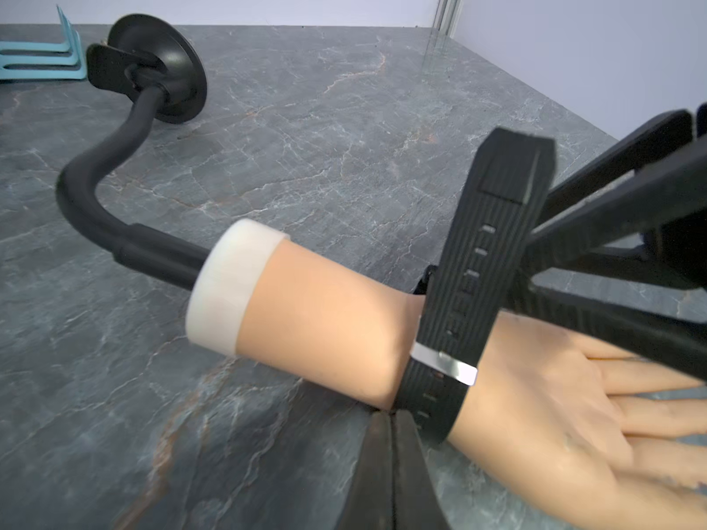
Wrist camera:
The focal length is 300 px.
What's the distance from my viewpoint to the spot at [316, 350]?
10.2 centimeters
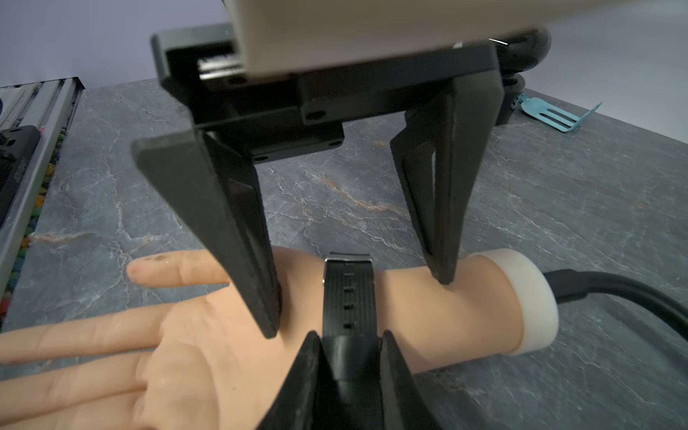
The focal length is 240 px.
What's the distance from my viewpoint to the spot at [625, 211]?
23.2 centimeters
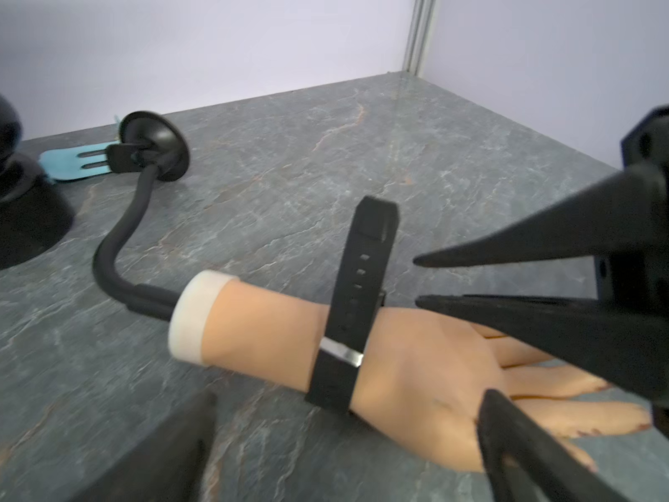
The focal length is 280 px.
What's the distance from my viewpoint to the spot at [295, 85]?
53.0 centimeters
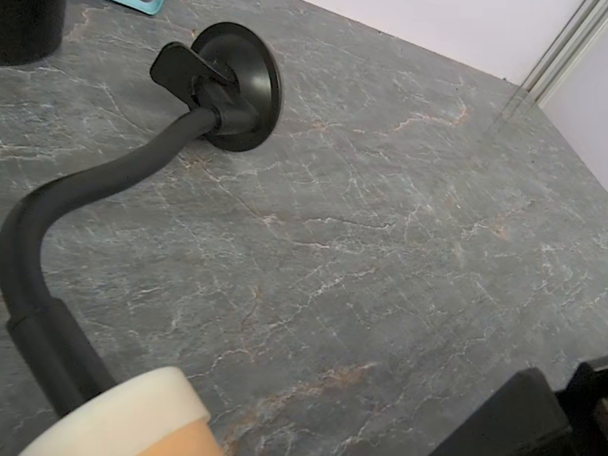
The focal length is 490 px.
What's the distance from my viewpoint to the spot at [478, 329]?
32.0 centimeters
